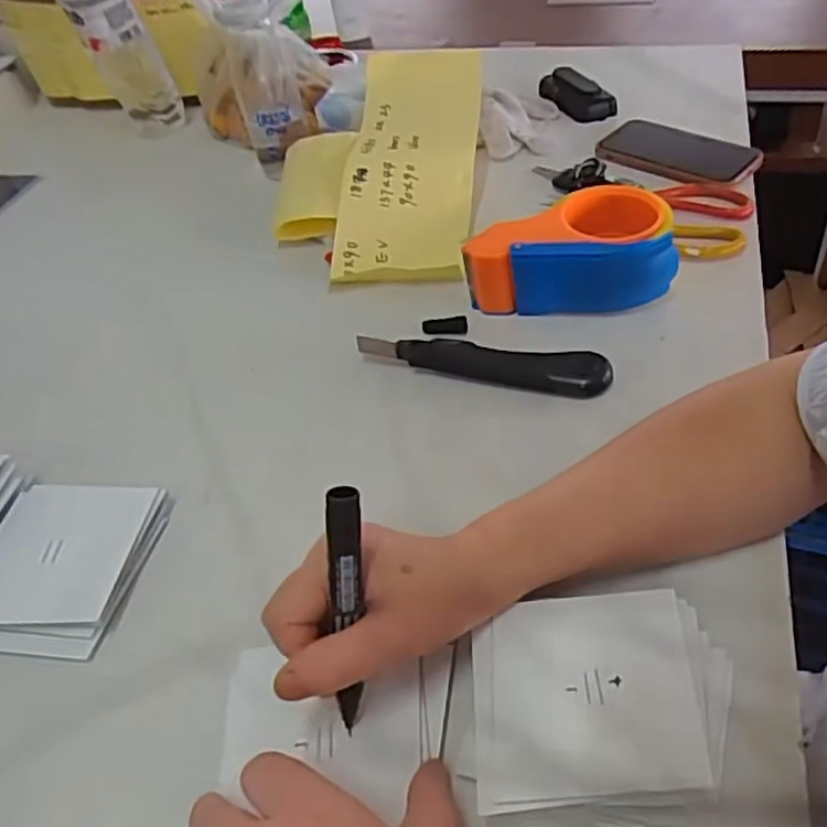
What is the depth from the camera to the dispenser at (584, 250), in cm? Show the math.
Edges: (463, 268), (674, 236)
True size across the line of sight ~ 16.7 cm
Apparent size = sqrt((674 - 463)**2 + (268 - 236)**2) = 213 px
Focal length ~ 730 px
Distance from the camera = focal length * true size / apparent size = 730 * 16.7 / 213 = 57.2 cm
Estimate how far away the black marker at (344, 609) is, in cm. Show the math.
Edges: (343, 486), (348, 731)
True size across the line of sight ~ 10.7 cm
Apparent size = sqrt((348 - 343)**2 + (731 - 486)**2) = 245 px
Distance from the camera = focal length * true size / apparent size = 730 * 10.7 / 245 = 31.9 cm
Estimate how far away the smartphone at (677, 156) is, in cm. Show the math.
Edges: (604, 137), (749, 173)
True size across the line of sight ~ 14.8 cm
Apparent size = sqrt((749 - 604)**2 + (173 - 137)**2) = 149 px
Distance from the camera = focal length * true size / apparent size = 730 * 14.8 / 149 = 72.5 cm
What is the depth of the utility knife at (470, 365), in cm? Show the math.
Edges: (360, 352), (612, 378)
True size across the line of sight ~ 18.0 cm
Apparent size = sqrt((612 - 360)**2 + (378 - 352)**2) = 253 px
Distance from the camera = focal length * true size / apparent size = 730 * 18.0 / 253 = 51.9 cm
